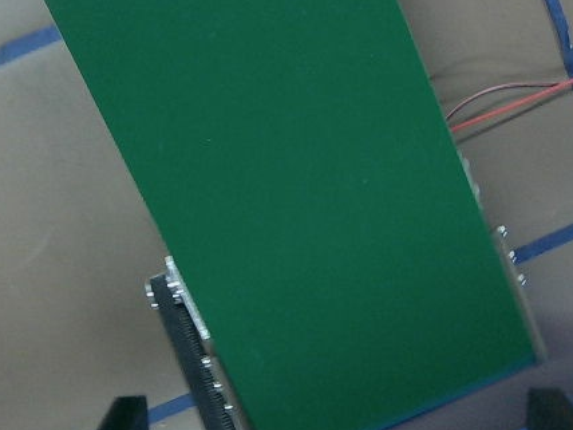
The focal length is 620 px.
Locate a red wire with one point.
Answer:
(526, 102)

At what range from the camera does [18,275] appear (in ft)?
1.23

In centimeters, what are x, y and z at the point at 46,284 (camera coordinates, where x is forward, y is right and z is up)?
(37.6, -14.5, -4.2)

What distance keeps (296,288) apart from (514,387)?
18.8 cm

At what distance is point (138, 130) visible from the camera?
0.29m

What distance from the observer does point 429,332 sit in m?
0.32

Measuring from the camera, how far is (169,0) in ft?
0.90

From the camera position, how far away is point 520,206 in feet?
1.24

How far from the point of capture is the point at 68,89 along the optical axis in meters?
0.35

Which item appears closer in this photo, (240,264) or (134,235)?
(240,264)

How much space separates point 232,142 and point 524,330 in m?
0.17

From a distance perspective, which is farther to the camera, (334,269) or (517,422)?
(517,422)

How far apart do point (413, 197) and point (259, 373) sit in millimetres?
116

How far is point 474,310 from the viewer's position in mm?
314

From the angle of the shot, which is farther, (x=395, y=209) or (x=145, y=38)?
(x=395, y=209)

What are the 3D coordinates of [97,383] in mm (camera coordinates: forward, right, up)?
(392, -118, -105)

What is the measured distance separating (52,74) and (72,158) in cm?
4.9

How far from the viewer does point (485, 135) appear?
0.37 m
